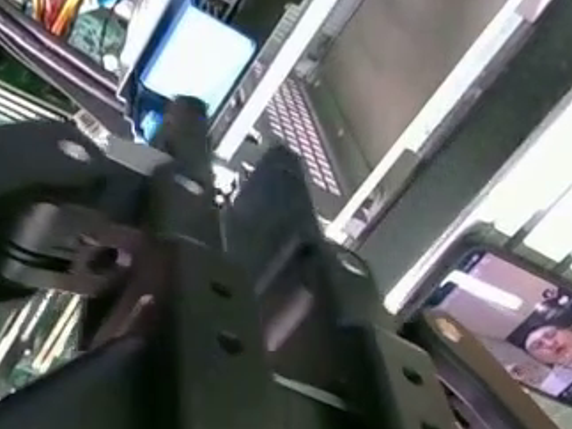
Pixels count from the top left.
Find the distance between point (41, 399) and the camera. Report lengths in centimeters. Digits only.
7.0
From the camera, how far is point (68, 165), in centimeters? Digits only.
10.4
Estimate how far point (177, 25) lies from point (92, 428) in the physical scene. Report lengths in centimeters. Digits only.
13.8
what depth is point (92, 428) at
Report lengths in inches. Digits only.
2.8
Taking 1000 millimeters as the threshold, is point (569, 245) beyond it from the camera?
Nope.
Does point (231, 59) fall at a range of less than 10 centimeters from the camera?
Nope.
